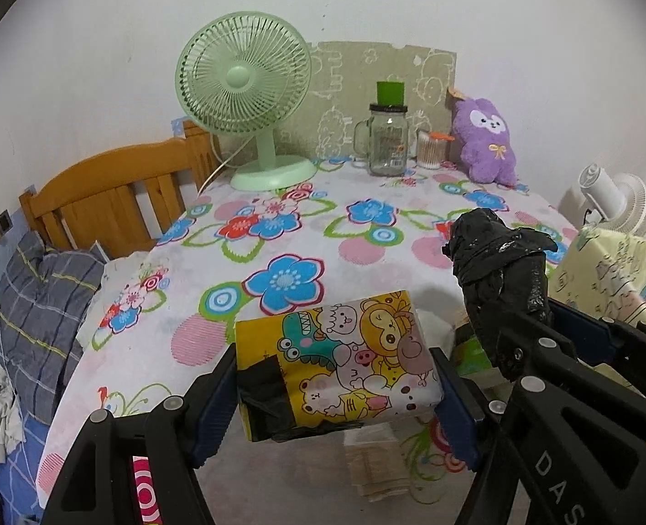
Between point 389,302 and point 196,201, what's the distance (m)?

0.480 m

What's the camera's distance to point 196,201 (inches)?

19.2 in

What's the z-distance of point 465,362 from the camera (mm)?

177 mm

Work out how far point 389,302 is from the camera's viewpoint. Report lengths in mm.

112 mm

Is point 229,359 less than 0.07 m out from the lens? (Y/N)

N

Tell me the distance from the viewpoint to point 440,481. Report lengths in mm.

122 mm

